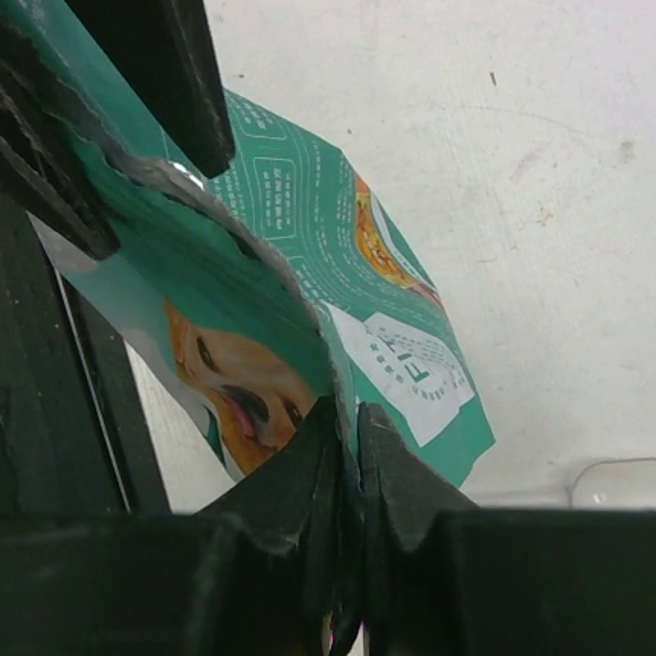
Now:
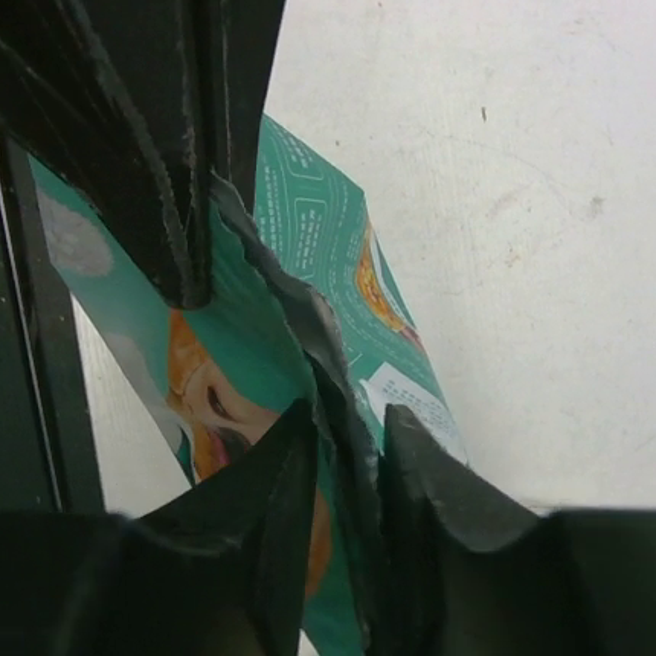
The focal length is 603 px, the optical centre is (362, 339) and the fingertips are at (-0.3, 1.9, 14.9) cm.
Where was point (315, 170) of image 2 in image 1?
[275, 130]
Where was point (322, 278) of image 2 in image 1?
[307, 239]
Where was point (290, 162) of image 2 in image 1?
[243, 124]
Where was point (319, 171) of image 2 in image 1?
[281, 131]
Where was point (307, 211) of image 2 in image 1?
[270, 169]
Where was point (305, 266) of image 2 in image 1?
[281, 226]
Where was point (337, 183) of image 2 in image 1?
[306, 143]
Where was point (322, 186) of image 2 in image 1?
[287, 146]
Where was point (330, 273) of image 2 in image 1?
[317, 235]
